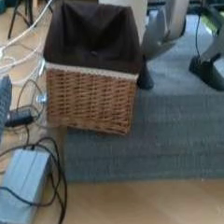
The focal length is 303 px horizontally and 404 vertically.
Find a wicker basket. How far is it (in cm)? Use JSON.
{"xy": [91, 76], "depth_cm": 98.9}
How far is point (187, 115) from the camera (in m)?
1.165
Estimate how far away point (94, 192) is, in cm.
104.3
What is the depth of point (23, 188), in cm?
98.9
